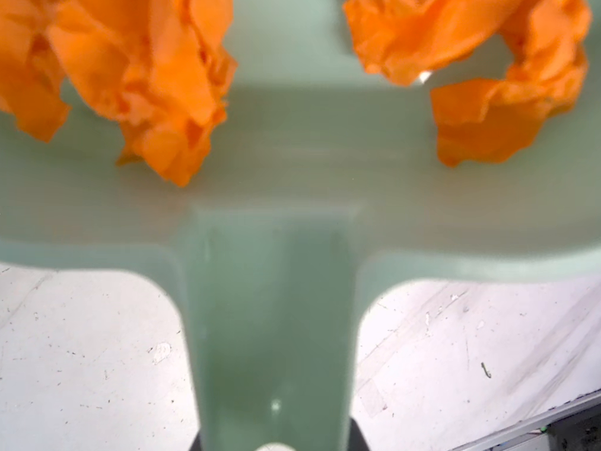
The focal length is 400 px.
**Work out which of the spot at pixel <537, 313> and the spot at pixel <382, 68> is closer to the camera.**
spot at pixel <382, 68>

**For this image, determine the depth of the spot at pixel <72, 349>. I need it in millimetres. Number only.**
313

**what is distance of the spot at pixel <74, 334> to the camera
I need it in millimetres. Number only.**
312

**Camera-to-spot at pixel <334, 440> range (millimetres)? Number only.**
66

